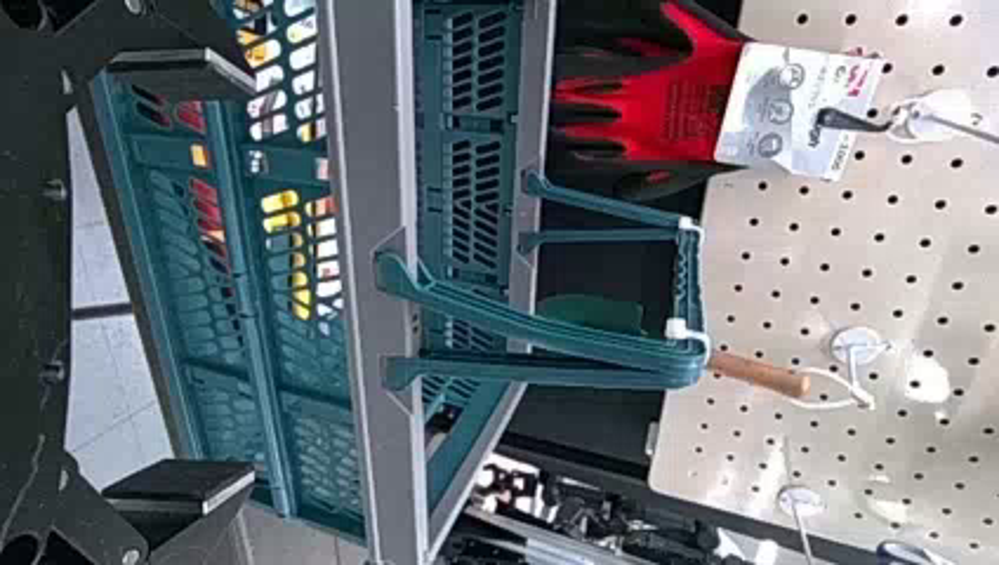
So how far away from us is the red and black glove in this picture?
In this image, the depth of the red and black glove is roughly 34.8 cm.
